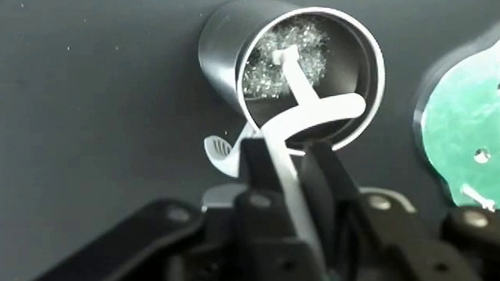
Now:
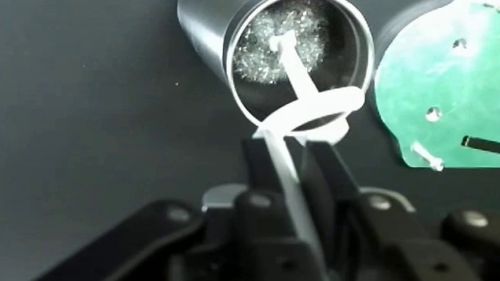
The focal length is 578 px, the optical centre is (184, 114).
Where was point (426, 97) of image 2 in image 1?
[473, 139]
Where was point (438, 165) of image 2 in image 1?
[490, 207]
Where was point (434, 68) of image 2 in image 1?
[480, 110]
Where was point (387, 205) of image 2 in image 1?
on the gripper
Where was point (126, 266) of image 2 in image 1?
on the gripper
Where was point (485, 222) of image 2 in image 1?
on the gripper
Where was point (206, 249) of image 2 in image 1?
on the gripper
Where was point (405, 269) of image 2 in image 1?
on the gripper
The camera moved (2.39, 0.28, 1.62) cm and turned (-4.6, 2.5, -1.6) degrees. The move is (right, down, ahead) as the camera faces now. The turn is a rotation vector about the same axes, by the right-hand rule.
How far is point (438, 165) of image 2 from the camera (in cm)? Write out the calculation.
In image 1: (490, 207)
Lens distortion: small
With the camera's turn undone = (490, 207) rotated by (4.6, -2.5, 1.6) degrees = (454, 166)
Disparity in x = 454 - 438 = 16 px
Pixels from centre = 454 - 184 = 270 px
Depth = (focal length * move right - pixels from centre * move ahead) / disparity = (578 * 2.39 - 270 * 1.62) / 16 = (1381.42 - 437.4) / 16 = 944.02 / 16 = 59.0 cm
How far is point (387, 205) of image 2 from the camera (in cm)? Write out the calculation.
In image 1: it moves with the camera, so can't triangulate
Estimated depth ~ 12.8 cm
